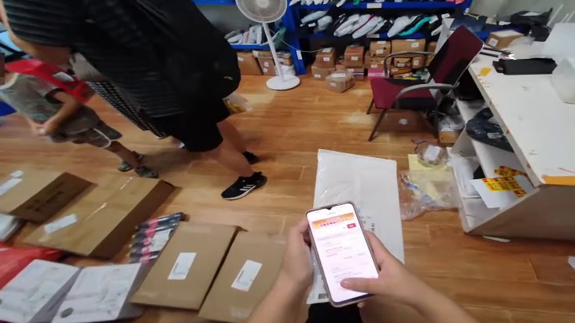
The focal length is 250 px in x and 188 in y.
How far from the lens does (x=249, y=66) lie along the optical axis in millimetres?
2746

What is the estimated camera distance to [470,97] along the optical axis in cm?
134.1

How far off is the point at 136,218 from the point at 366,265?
1755mm

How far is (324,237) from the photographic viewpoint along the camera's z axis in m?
0.36

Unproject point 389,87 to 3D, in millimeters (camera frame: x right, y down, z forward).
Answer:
(757, -735, 1673)

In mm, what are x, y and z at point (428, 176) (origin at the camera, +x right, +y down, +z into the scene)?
(918, 141, 1468)

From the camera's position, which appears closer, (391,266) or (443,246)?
(391,266)

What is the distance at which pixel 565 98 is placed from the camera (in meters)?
0.75

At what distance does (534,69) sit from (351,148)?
122.1 centimetres

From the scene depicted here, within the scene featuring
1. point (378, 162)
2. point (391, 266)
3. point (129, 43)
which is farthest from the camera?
point (129, 43)

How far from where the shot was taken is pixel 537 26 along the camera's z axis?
1.19 metres

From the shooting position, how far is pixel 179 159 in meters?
2.23

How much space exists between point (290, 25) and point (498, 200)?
2.33 meters

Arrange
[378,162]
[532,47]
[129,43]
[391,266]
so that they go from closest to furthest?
[391,266] < [378,162] < [129,43] < [532,47]

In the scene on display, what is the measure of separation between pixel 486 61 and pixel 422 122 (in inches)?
35.77

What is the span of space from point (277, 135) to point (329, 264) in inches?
67.89

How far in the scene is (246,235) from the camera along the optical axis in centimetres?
145.8

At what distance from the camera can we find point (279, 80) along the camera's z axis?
8.496 ft

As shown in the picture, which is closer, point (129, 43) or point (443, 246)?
point (129, 43)

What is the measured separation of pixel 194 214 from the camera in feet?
5.62

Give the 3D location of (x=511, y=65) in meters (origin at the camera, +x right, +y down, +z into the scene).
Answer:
(1.078, -0.618, 0.937)

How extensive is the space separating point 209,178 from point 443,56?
1.92m
